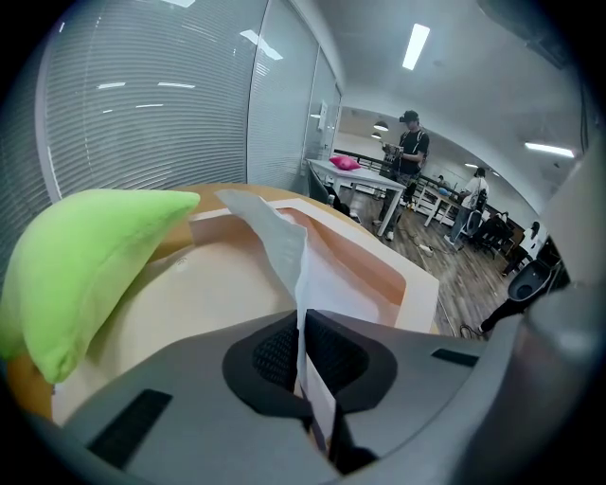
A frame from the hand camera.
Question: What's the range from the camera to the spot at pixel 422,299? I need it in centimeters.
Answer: 13.4 cm.

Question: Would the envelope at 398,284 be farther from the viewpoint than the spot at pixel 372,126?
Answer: No.

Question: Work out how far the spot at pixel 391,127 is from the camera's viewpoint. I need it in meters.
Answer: 3.698 m.

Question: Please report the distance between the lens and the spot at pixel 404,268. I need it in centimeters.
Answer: 17.6 cm.

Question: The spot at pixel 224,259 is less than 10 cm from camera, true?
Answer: No.

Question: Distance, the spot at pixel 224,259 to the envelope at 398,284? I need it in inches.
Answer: 10.4 in.

